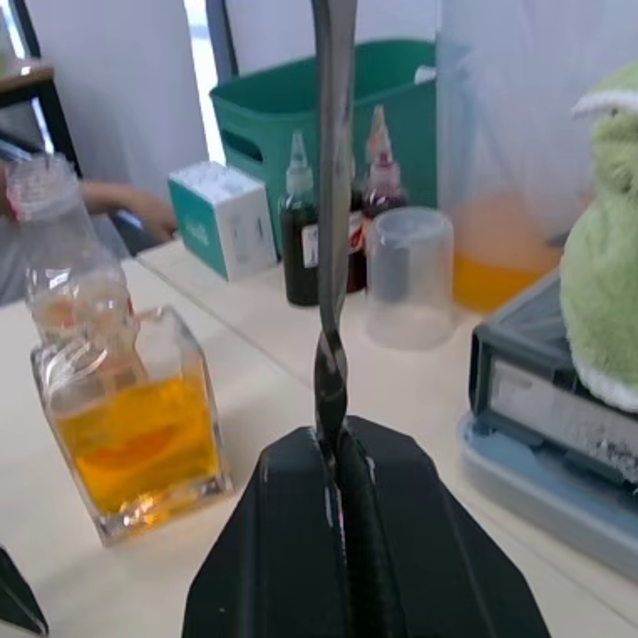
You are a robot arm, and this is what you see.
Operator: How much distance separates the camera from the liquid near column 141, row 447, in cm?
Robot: Roughly 36.9 centimetres from the viewpoint.
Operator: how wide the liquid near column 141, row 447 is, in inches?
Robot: Somewhere near 3.1 inches.
